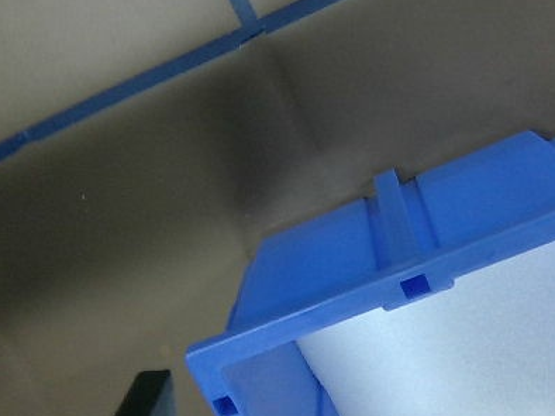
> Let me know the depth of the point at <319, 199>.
Maybe 38.5 centimeters.
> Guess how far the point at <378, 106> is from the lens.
Roughly 36.3 centimeters from the viewpoint.
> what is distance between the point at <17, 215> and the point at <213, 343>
About 20.5 centimeters.
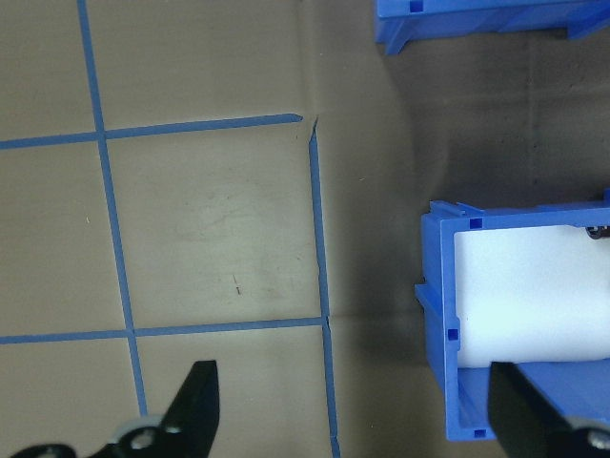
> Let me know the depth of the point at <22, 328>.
Maybe 54.9 centimeters.
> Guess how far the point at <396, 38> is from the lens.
Roughly 43.0 centimeters from the viewpoint.
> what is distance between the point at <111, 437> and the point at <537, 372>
About 52.4 centimeters.
